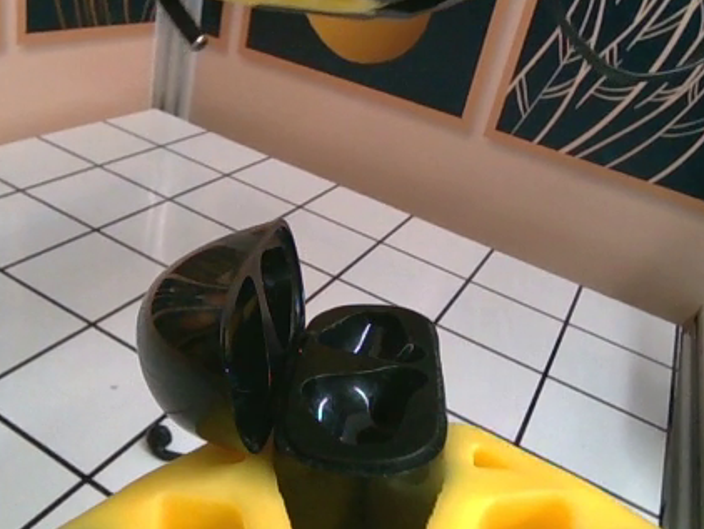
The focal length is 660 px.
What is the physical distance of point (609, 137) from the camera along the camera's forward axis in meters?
0.71

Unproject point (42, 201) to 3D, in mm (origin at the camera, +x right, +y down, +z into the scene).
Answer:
(-294, -60, 613)

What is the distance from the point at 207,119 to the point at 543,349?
57.7 centimetres

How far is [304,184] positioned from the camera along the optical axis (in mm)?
783

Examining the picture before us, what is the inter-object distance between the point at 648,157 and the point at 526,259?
0.18 m

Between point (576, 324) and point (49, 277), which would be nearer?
point (49, 277)

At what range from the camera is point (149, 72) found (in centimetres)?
88.7

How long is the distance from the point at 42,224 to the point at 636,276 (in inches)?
24.47

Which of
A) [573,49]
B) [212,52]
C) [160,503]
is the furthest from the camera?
[212,52]

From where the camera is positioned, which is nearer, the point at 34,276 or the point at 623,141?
the point at 34,276

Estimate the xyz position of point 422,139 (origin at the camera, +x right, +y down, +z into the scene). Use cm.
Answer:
(8.6, -15.3, 80.1)

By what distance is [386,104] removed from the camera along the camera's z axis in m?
0.81

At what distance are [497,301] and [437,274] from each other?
6.4 cm

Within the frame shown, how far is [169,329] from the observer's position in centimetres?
7.5

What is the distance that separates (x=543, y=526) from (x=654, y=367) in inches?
23.10

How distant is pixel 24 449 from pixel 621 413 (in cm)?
43.0

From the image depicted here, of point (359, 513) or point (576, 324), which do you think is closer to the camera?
point (359, 513)

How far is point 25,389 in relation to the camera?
412 mm

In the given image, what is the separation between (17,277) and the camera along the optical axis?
0.51 m

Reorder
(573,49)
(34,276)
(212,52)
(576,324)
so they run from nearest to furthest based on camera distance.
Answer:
(34,276) < (576,324) < (573,49) < (212,52)

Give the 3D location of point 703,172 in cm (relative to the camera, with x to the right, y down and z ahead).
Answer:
(36.2, -9.5, 68.3)

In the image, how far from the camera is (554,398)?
0.53 meters

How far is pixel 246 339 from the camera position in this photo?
0.253 feet
